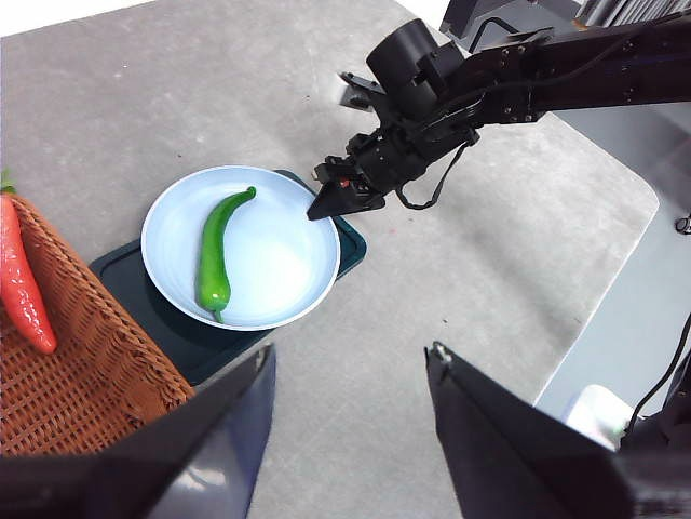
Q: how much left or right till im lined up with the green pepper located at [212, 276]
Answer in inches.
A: Left 5.5 in
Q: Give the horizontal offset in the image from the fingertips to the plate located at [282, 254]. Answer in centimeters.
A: Left 8.0 cm
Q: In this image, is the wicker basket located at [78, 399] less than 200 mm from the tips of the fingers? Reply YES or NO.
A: NO
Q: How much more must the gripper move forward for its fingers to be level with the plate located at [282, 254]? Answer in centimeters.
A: 40.4 cm
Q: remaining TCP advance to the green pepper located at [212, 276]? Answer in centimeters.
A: 33.4 cm
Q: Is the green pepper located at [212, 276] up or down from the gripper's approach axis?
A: Down
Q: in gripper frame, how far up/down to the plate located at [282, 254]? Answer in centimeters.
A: Down 11.6 cm
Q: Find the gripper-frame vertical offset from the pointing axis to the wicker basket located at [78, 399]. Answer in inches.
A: Down 6.9 in
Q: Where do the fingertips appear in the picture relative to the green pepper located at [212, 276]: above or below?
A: Below
